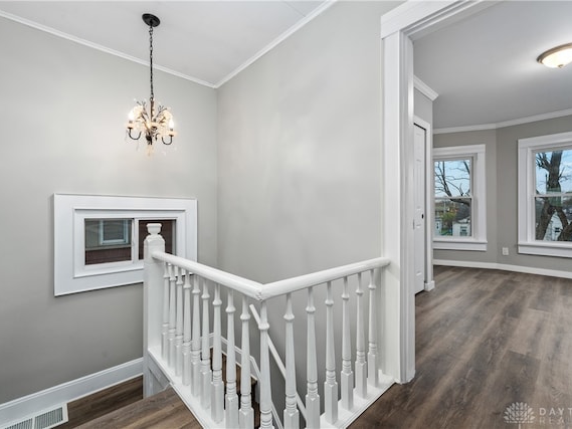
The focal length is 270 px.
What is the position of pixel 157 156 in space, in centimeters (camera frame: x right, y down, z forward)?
(-129, -59, 279)

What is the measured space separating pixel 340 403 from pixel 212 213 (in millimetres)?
2361

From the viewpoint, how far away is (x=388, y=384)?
1.48 metres

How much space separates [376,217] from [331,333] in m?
0.73

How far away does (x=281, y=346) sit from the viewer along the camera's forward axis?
247 cm

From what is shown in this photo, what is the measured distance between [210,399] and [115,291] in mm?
1646

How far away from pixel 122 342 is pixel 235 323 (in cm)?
104

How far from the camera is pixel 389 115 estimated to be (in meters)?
1.54

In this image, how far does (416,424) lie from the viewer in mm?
1233

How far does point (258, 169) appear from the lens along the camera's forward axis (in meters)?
2.61

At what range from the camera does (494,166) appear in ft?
14.6

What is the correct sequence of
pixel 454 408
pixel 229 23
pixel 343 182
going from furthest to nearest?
pixel 229 23, pixel 343 182, pixel 454 408

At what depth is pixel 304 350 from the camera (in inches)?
84.2

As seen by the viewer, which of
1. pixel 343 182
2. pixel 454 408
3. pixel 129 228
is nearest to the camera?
pixel 454 408

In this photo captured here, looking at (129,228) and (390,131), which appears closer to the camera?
(390,131)

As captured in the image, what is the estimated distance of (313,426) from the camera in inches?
47.2

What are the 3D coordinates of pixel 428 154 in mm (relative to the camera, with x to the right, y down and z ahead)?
(1788, -753, 3339)

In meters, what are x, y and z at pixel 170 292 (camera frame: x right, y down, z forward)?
(-0.83, 0.57, 1.99)

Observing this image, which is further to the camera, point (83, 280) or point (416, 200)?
point (416, 200)

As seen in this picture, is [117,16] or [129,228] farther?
[129,228]

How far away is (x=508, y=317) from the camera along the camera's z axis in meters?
2.46

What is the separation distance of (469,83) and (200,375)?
381 cm

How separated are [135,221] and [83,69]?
138 cm
